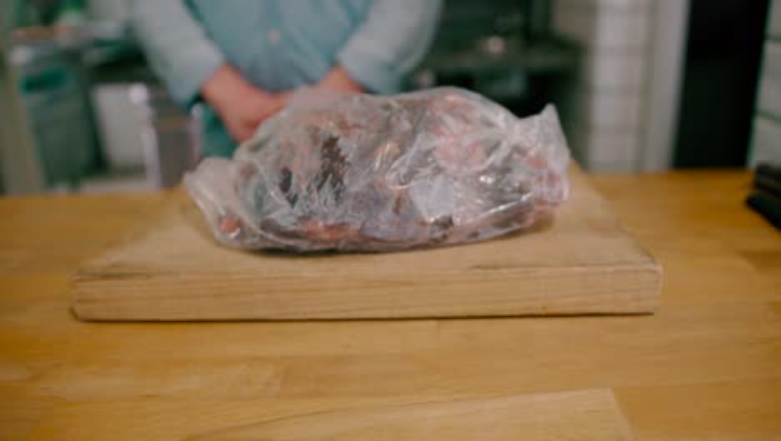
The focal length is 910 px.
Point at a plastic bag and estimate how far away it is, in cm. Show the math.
Location: (386, 174)
Opposite edges: (189, 191), (566, 157)
Apparent size = √((566 - 189)² + (191 - 157)²) = 379 px
Physical size ≈ 33.4 cm
Depth = focal length × physical size / apparent size = 910 × 33.4 / 379 = 80.2 cm
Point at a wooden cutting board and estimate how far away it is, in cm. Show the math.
Location: (372, 279)
Opposite edges: (77, 284), (658, 264)
Apparent size = √((658 - 77)² + (284 - 264)²) = 581 px
Physical size ≈ 47.4 cm
Depth = focal length × physical size / apparent size = 910 × 47.4 / 581 = 74.2 cm
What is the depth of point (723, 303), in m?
0.749
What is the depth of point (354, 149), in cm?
80.4
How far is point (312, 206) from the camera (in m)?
0.771
